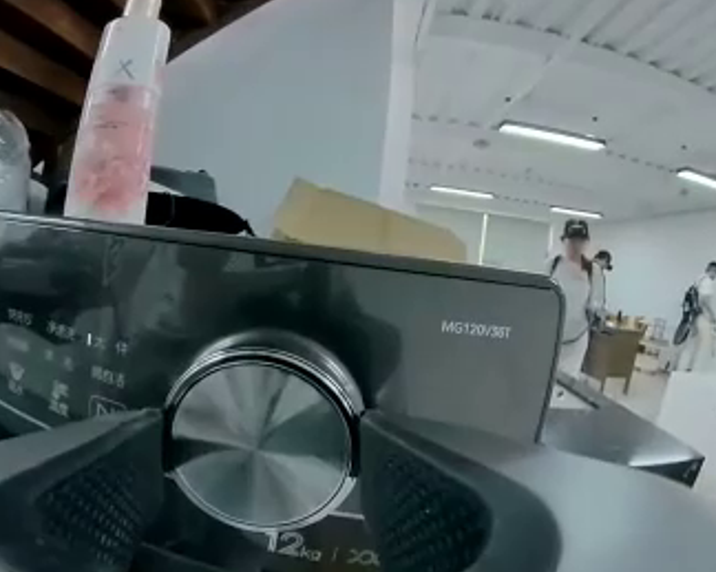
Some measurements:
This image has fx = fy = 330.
Prompt: What's the camera's distance to the pink Lux bottle at (116, 111)?
[a] 193 centimeters
[b] 40 centimeters
[c] 18 centimeters
[d] 88 centimeters
Response: c

Prompt: Need to know how much deeper the surface at (476, 118) is than the surface at (155, 162).
[a] 229 centimeters
[b] 345 centimeters
Response: a

Prompt: What distance separates the surface at (239, 9) from the camera?
[a] 75 centimeters
[b] 125 centimeters
Response: b

Prompt: Estimate the distance from the camera to the surface at (310, 1).
[a] 38 centimeters
[b] 131 centimeters
[c] 71 centimeters
Response: b

